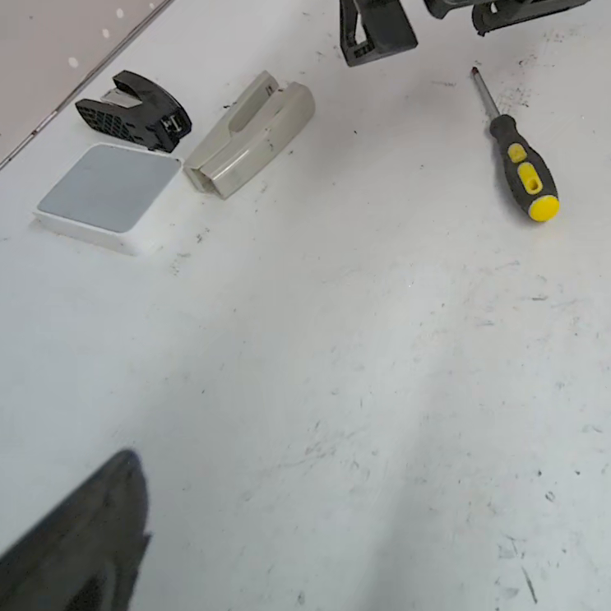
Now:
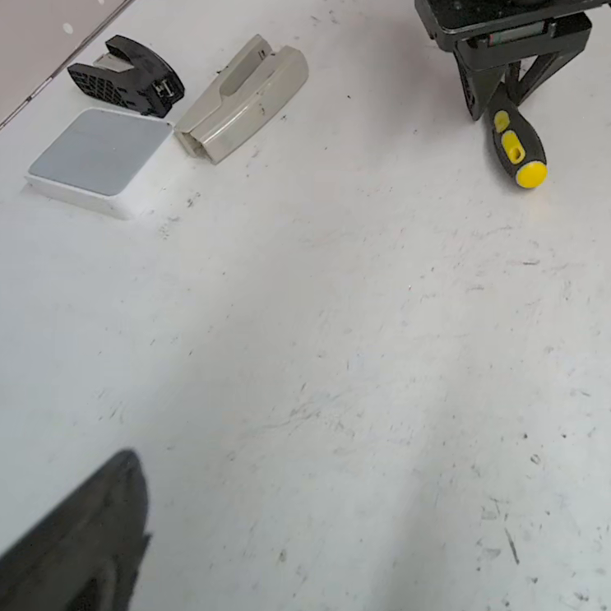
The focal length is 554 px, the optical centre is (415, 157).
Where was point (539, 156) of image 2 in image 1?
[551, 190]
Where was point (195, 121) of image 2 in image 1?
[205, 157]
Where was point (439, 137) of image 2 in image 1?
[446, 172]
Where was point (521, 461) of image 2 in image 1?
[536, 499]
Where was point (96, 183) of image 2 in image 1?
[105, 219]
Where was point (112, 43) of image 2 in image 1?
[119, 78]
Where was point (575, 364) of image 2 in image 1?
[586, 400]
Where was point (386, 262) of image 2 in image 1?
[396, 298]
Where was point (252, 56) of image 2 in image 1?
[259, 91]
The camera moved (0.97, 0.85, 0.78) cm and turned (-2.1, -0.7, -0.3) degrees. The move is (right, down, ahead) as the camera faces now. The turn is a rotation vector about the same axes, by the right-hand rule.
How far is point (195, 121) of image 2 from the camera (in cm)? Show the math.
In image 1: (205, 157)
Lens distortion: small
Corrected for the turn = (205, 157) rotated by (2.1, 0.7, 0.3) degrees = (213, 136)
Shift in x = 213 - 195 = 18 px
Pixels from centre = 213 - 415 = -202 px
Depth = (focal length · move right - pixels from centre · move ahead) / shift = (554 · 0.97 - (-202) · 0.78) / 18 = (537.38 - (-157.56)) / 18 = 694.94 / 18 = 38.6 cm
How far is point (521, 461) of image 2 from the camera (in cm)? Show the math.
In image 1: (536, 499)
Lens distortion: small, but non-square pixels can throw off triangulation
Estimated depth ≈ 23.6 cm
